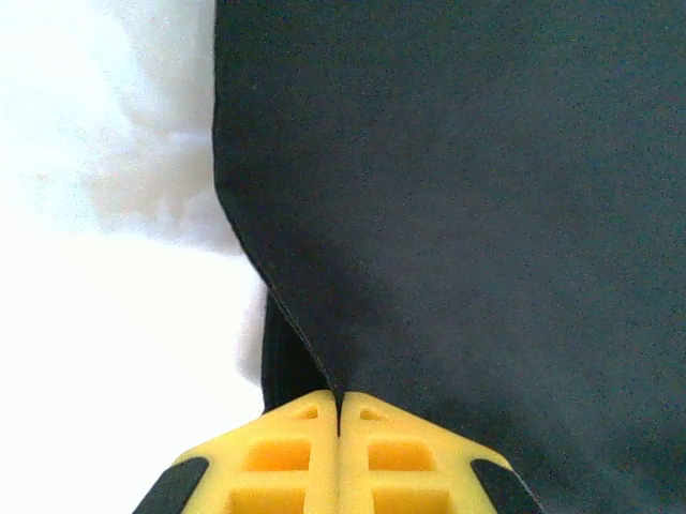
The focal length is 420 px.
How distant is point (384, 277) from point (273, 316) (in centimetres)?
4.0

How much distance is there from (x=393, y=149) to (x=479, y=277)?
0.059 metres

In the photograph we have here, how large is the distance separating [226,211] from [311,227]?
0.027m

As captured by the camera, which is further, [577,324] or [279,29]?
[577,324]

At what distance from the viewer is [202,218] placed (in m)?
0.122

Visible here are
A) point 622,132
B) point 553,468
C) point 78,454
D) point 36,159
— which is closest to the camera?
point 36,159

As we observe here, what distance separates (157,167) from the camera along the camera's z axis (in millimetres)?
114

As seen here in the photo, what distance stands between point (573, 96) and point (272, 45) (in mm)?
106

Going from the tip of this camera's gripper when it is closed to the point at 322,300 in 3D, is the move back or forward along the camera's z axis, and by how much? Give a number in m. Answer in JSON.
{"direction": "forward", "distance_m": 0.048}

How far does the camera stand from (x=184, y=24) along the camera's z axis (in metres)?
0.108

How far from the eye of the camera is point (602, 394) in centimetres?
18.8

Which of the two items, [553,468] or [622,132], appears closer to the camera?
[622,132]

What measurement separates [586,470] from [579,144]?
0.499 feet

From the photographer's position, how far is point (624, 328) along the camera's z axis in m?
0.181

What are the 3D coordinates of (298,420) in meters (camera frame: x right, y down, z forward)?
(-0.007, 0.029, 0.077)

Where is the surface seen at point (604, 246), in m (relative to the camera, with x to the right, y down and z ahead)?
(0.108, -0.006, 0.169)

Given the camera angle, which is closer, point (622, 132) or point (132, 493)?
point (132, 493)

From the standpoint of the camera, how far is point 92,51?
103mm

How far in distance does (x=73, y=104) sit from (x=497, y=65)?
0.410ft

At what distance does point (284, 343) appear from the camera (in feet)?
0.436

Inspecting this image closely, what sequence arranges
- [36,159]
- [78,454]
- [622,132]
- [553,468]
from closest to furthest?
1. [36,159]
2. [78,454]
3. [622,132]
4. [553,468]

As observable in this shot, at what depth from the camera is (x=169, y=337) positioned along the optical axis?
0.127 meters

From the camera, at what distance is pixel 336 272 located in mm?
140

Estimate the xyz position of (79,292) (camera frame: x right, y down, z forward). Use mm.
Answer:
(-70, 9, 115)

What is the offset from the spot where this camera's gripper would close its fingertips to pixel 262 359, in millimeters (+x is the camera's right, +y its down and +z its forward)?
(-24, -3, 41)

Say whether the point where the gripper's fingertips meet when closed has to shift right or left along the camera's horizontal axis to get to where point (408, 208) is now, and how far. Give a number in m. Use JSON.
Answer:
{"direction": "right", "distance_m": 0.024}

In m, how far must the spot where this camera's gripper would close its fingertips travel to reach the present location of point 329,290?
0.053
